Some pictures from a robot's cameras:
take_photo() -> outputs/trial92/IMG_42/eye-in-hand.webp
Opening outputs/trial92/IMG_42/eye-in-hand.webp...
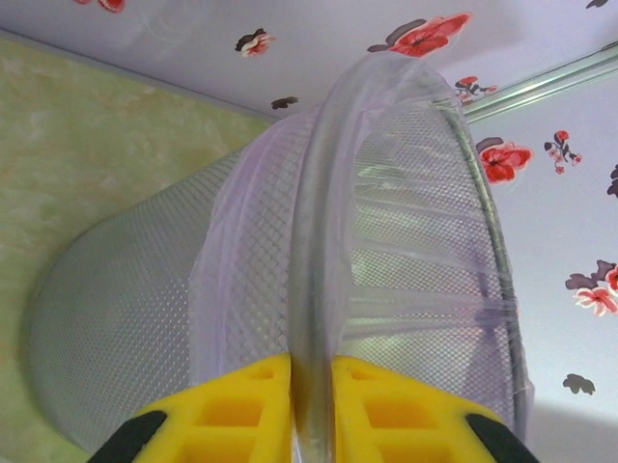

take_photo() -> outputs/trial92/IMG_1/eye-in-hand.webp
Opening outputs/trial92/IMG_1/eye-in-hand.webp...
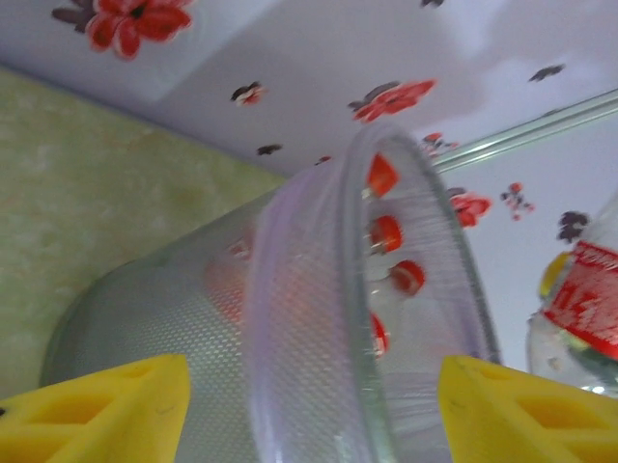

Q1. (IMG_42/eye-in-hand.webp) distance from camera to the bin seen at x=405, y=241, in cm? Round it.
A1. ~30 cm

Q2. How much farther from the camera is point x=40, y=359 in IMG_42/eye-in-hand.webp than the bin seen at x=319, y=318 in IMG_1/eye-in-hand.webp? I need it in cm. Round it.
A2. 12 cm

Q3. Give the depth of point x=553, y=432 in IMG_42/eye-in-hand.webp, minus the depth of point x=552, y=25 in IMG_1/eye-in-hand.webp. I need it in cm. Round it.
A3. 21 cm

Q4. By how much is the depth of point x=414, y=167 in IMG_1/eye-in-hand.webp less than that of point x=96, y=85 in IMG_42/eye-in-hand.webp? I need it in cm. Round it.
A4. 7 cm

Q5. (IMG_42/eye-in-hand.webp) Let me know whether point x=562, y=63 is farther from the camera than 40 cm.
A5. yes

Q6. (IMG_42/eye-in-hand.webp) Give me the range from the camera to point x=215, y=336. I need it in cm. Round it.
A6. ~12 cm

